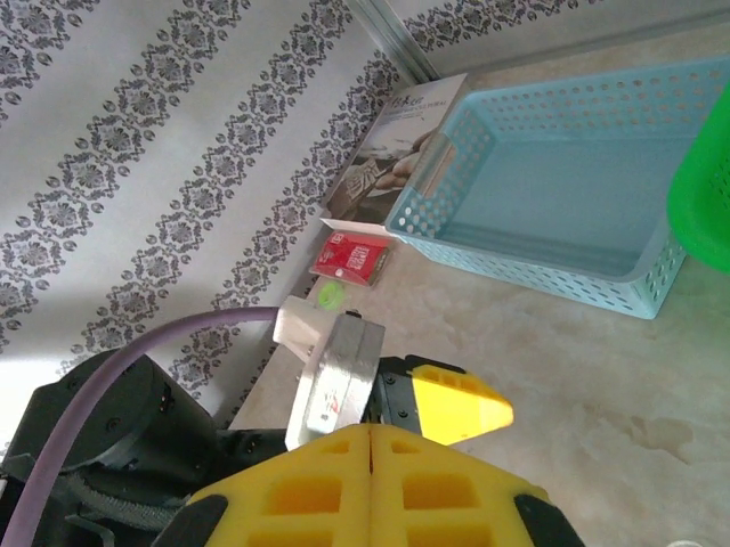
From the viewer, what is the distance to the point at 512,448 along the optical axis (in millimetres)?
388

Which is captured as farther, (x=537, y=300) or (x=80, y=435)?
(x=537, y=300)

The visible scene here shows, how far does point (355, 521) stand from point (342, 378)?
0.411ft

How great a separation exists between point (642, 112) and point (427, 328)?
0.31 m

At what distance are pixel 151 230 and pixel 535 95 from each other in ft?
1.73

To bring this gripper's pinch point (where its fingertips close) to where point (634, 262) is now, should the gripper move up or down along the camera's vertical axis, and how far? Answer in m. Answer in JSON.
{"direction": "up", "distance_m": 0.049}

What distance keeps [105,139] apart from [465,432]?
57.1 centimetres

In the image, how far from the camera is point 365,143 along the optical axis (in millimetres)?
766

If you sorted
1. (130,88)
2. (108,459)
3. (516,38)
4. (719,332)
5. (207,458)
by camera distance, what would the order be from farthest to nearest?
(516,38) → (130,88) → (719,332) → (207,458) → (108,459)

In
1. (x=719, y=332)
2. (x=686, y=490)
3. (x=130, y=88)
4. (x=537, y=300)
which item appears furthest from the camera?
(x=130, y=88)

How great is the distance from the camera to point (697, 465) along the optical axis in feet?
0.99

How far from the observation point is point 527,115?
524 mm

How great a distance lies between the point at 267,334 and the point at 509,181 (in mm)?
458

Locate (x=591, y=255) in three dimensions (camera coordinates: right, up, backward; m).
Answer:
(0.216, 0.022, -0.427)

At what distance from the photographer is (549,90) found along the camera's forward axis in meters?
0.47

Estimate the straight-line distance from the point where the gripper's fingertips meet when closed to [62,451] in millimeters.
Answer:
123

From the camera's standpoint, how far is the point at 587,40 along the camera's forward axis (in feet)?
1.97

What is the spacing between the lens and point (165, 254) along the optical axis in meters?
0.65

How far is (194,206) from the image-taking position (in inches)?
25.93

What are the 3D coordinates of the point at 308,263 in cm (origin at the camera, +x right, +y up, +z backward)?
(-9.8, 2.5, -77.7)

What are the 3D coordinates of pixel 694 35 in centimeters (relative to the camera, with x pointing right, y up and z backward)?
(35.6, 26.3, -48.1)

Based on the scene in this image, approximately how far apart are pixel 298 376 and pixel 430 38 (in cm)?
60.2

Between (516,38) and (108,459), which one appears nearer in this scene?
(108,459)

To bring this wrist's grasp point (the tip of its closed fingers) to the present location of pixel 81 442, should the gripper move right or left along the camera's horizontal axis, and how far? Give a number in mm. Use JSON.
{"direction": "left", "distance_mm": 113}

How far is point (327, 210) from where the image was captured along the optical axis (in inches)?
29.05

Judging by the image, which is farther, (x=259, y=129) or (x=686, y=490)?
(x=259, y=129)

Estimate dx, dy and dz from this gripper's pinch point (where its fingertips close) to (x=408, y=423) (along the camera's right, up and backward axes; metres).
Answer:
(0.025, -0.051, -0.174)
